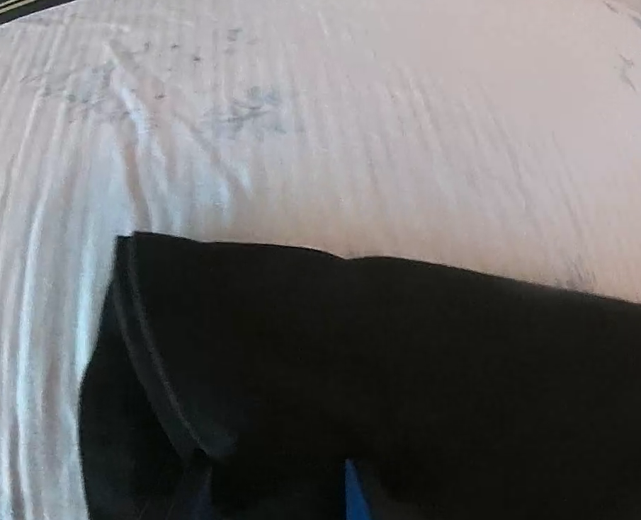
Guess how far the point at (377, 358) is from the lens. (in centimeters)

12.0

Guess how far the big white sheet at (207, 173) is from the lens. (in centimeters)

15.2

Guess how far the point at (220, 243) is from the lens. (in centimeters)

12.9

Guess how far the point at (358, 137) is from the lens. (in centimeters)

16.7

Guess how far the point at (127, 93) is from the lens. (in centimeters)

16.8

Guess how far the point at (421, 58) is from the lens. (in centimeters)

19.7

